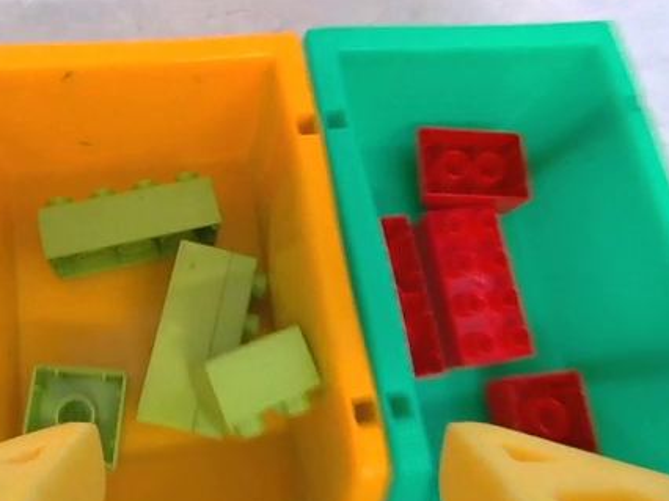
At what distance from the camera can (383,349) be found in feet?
0.59

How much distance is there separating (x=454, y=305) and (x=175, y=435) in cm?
11.9

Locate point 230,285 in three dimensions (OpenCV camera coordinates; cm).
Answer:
(-3.7, 1.2, 21.7)

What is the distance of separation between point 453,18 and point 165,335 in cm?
22.2

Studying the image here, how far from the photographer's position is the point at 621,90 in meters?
0.23

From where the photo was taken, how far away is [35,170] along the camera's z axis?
0.23m

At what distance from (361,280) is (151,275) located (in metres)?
0.10

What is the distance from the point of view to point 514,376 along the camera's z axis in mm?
249

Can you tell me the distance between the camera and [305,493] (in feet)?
0.73

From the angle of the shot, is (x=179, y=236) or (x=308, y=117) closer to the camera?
(x=308, y=117)

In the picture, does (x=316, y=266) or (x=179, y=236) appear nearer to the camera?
(x=316, y=266)

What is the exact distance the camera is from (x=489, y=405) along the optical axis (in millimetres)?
258

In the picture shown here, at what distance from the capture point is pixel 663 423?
229mm

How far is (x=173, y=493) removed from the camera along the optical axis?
8.76 inches

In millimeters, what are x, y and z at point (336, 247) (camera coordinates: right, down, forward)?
(0, -1, 186)

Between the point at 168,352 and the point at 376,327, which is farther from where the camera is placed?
the point at 168,352

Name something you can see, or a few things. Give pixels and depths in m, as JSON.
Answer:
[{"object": "green bin", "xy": [591, 98], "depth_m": 0.241}]

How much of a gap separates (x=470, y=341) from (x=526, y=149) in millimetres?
90
